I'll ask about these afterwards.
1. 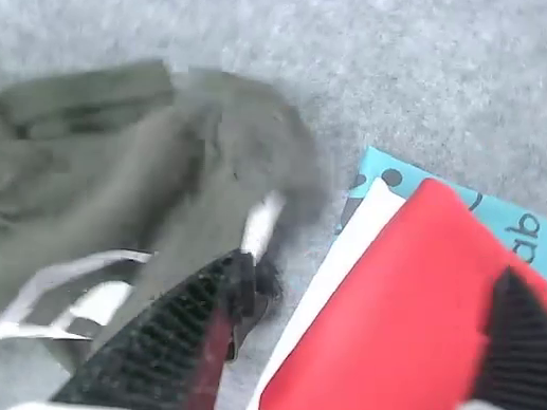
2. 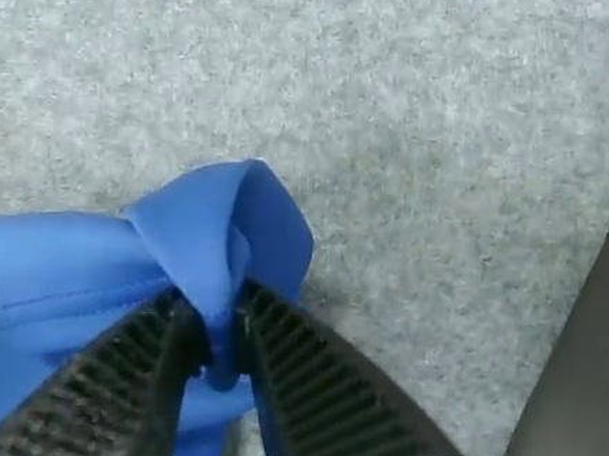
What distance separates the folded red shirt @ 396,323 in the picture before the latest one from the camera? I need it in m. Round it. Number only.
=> 0.21
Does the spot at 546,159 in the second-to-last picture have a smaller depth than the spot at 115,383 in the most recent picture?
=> No
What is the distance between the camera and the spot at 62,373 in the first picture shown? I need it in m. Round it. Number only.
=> 0.24
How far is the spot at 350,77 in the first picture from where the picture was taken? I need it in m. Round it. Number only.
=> 0.25
